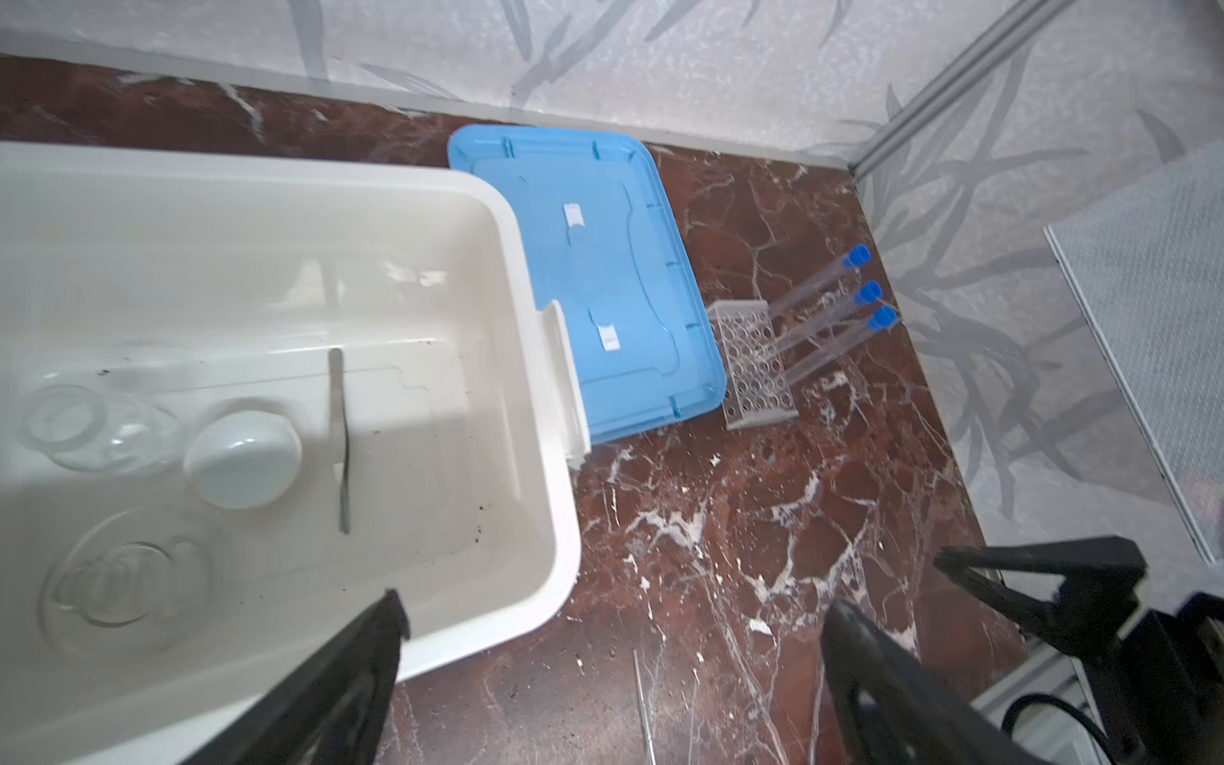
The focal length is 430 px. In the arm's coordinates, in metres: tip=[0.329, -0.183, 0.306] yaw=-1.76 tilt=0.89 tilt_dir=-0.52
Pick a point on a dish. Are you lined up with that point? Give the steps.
Dish: pixel (240, 454)
Going straight down, the gripper lands at: (502, 587)
Gap right in the picture: about -0.167 m
Gap up in the picture: about 0.078 m
Picture right, in the arm's axes = (cos(yaw), sin(yaw)) = (cos(-1.76), sin(-1.76)) = (-0.188, -0.982)
Picture up, in the arm's axes = (-sin(yaw), cos(yaw)) = (0.982, -0.188)
Move = gap right * picture right + gap up * picture up = -0.167 * (-0.188, -0.982) + 0.078 * (0.982, -0.188) = (0.108, 0.149) m
Goal = tip + move = (0.329, -0.183) + (0.108, 0.149) = (0.437, -0.034) m
Distance to move = sqrt(0.108^2 + 0.149^2) = 0.184 m
Lined up (within 0.02 m)? 0.184 >= 0.02, so no
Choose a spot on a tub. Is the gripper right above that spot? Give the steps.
Tub: pixel (505, 218)
Going straight down, the gripper lands at: (502, 587)
Gap right in the picture: about -0.017 m
Gap up in the picture: about 0.190 m
Picture right, in the arm's axes = (cos(yaw), sin(yaw)) = (cos(-1.76), sin(-1.76)) = (-0.188, -0.982)
Picture up, in the arm's axes = (-sin(yaw), cos(yaw)) = (0.982, -0.188)
Move = gap right * picture right + gap up * picture up = -0.017 * (-0.188, -0.982) + 0.190 * (0.982, -0.188) = (0.190, -0.019) m
Goal = tip + move = (0.329, -0.183) + (0.190, -0.019) = (0.519, -0.202) m
Distance to move = sqrt(0.190^2 + (-0.019)^2) = 0.191 m
Lined up (within 0.02 m)? 0.191 >= 0.02, so no
